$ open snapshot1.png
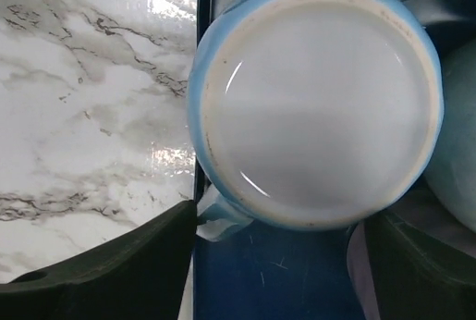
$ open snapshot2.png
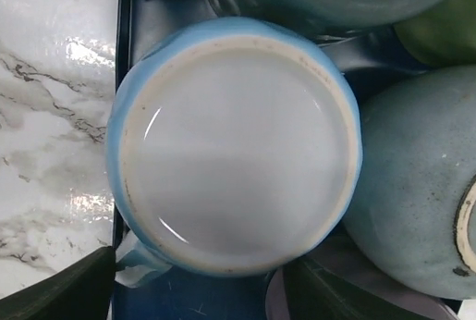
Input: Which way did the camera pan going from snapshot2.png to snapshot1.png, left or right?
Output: Left
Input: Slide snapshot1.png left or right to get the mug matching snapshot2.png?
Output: Left
